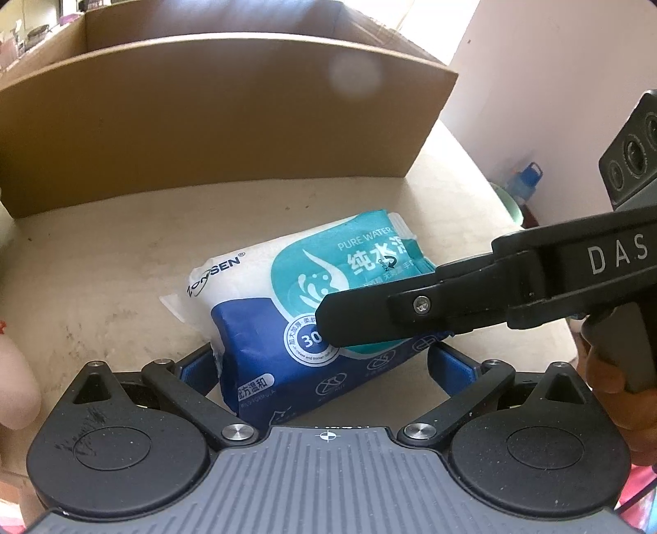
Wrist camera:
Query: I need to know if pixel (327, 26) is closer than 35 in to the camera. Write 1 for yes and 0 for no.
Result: 1
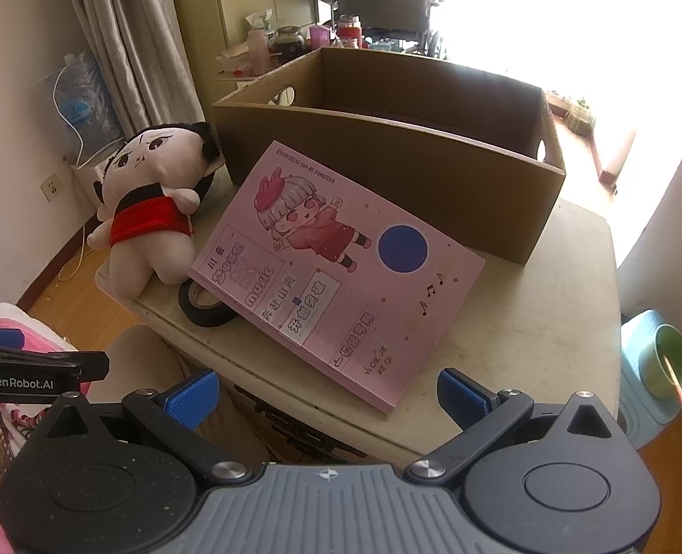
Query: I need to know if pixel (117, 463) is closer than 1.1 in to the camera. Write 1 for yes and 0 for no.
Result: 0
